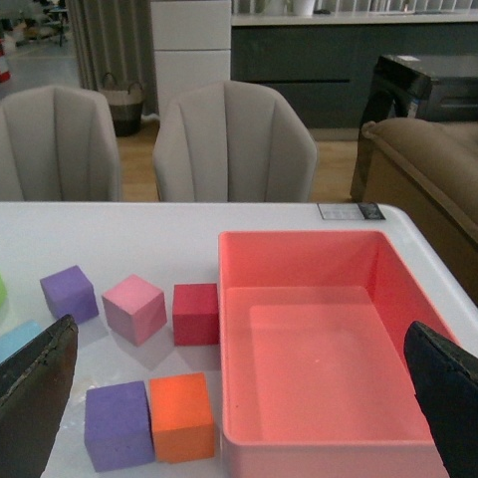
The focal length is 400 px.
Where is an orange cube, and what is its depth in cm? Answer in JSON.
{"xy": [182, 422], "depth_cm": 38.5}
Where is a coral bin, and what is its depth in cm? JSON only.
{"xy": [320, 306], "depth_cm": 60.3}
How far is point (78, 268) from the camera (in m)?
0.59
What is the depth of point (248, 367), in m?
0.51
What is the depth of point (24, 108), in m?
1.14
